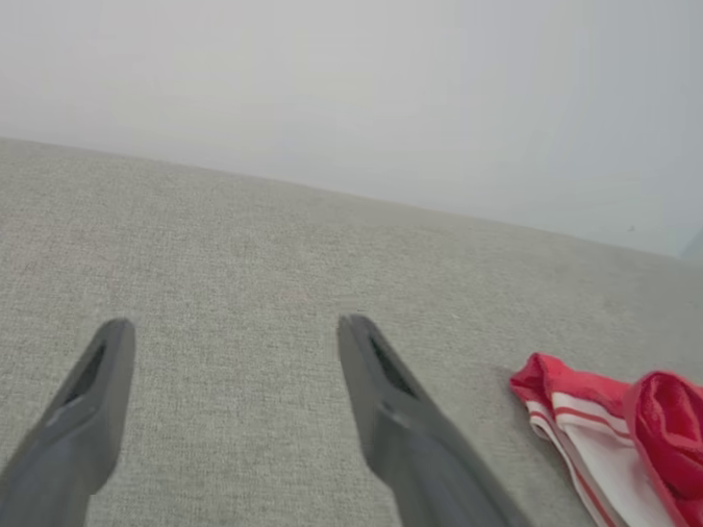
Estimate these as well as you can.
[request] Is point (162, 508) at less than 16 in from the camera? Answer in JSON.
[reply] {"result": true}
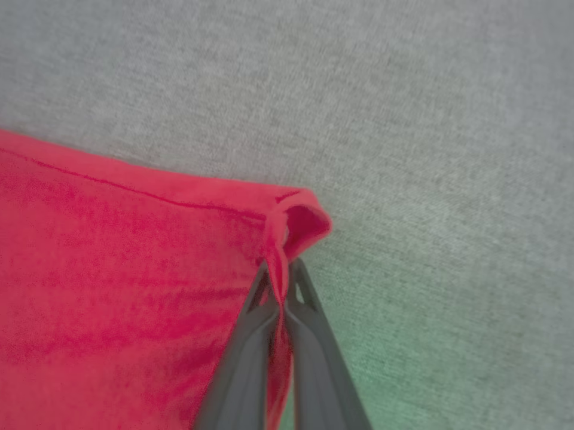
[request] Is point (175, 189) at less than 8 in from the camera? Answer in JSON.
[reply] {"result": true}
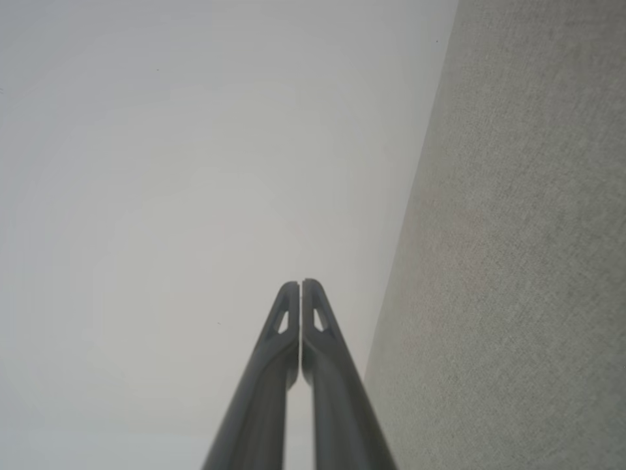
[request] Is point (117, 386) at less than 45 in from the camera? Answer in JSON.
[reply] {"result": true}
